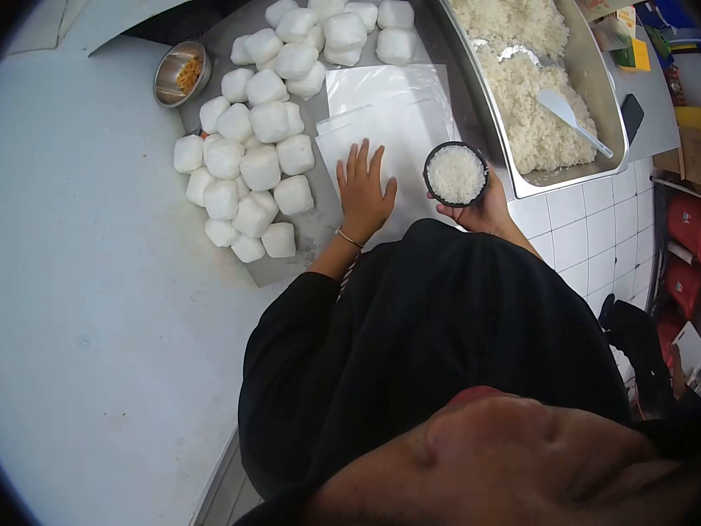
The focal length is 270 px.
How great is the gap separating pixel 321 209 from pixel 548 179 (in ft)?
1.548

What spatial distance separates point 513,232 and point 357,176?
0.909ft

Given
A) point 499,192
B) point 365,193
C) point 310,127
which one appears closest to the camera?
point 499,192

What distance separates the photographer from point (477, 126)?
454mm

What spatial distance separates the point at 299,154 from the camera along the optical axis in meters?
0.497

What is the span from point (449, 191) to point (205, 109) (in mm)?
532

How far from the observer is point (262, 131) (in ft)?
1.469

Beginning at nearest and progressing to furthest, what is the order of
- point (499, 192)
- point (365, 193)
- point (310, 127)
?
point (499, 192), point (365, 193), point (310, 127)

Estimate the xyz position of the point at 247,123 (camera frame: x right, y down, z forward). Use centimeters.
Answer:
(-20.9, -27.7, 45.8)

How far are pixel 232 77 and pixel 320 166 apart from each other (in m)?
0.297

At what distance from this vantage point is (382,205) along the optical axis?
0.449 meters

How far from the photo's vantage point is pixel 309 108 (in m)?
0.493

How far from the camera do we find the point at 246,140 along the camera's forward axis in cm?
48.1

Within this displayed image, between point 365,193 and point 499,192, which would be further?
point 365,193

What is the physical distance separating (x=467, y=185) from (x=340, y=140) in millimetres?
279

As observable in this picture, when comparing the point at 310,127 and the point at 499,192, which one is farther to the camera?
the point at 310,127

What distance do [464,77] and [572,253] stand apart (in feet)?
4.790

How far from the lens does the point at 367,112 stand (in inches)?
18.83

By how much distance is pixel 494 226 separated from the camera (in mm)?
355

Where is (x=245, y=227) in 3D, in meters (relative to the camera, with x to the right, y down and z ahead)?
(-0.225, -0.074, 0.544)

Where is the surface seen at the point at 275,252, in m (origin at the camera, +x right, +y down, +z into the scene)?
(-0.170, -0.023, 0.598)

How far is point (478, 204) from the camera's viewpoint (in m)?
0.371
